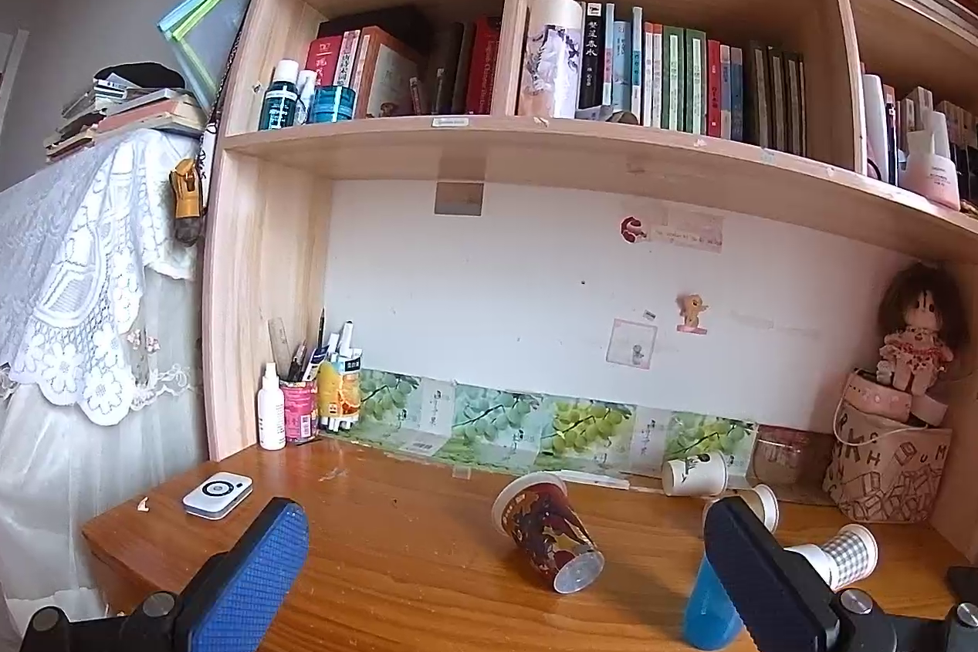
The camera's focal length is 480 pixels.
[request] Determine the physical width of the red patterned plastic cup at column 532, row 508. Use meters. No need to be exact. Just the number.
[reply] 0.06
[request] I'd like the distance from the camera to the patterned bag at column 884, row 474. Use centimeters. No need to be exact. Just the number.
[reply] 54
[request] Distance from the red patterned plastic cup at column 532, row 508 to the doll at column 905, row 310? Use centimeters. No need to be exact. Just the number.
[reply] 68
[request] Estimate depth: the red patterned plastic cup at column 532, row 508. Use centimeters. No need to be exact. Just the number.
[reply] 46
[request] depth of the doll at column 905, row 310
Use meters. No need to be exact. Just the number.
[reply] 0.56
